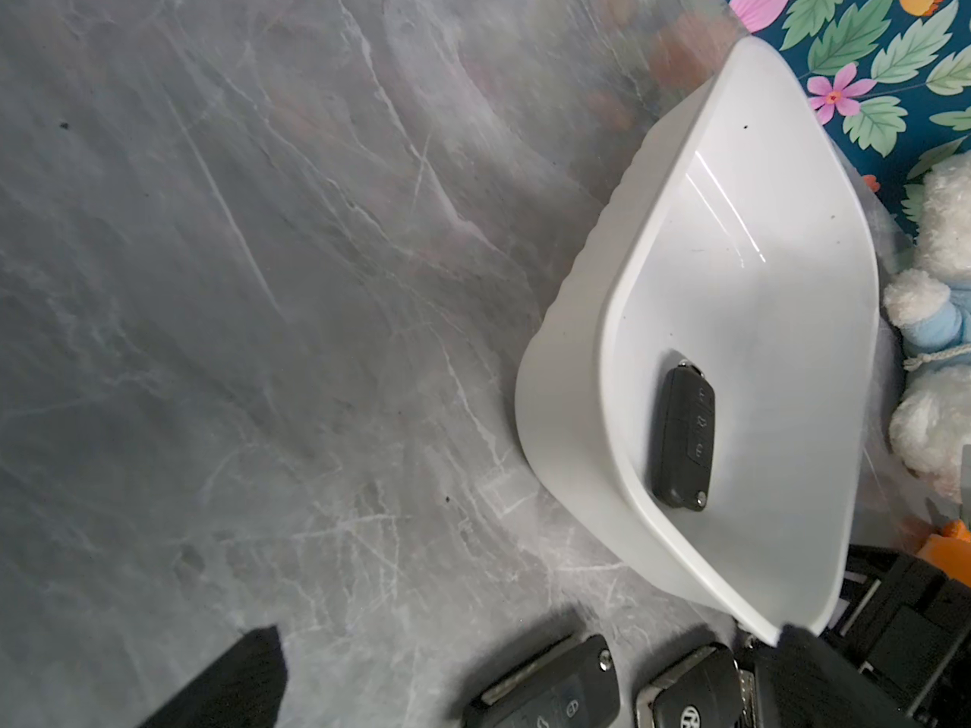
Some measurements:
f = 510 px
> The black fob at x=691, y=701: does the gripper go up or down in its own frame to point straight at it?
For pointing at the black fob at x=691, y=701, the required vertical shift in the end effector's frame is down.
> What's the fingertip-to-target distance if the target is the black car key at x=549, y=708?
My estimate: 10.3 centimetres.
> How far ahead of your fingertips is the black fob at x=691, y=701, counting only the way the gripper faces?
The black fob at x=691, y=701 is 7.4 centimetres ahead.
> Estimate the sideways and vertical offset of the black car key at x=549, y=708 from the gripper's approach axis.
It's 0.4 centimetres right and 9.3 centimetres down in the gripper's frame.
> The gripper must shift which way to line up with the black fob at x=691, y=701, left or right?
For the black fob at x=691, y=701, it's right.
